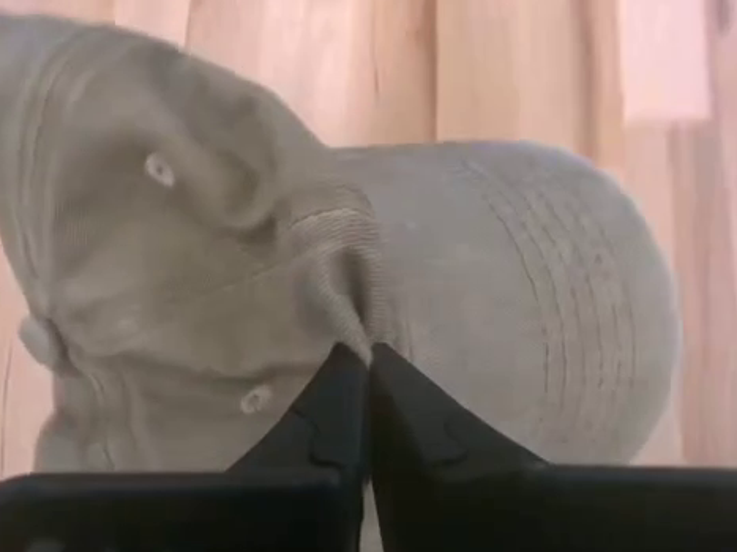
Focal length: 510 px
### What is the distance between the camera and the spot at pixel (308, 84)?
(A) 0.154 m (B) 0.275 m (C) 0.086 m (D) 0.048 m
B

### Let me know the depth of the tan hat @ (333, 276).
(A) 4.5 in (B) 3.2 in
A

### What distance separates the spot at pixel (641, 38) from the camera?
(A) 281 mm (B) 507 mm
A

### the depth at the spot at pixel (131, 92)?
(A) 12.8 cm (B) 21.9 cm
A

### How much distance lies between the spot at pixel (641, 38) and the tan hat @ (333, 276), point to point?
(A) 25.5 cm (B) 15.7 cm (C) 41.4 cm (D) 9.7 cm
A

